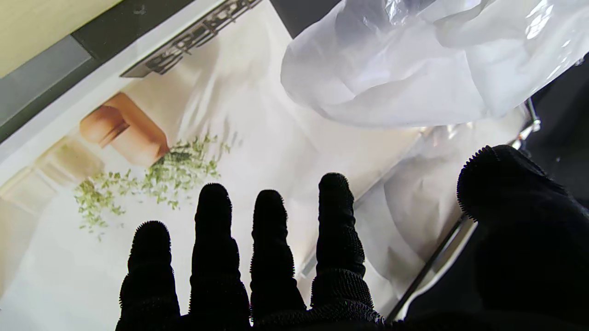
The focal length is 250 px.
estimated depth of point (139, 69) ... 0.484 m
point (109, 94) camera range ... 0.468 m
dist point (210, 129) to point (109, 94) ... 0.190 m
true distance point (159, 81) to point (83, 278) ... 0.403 m
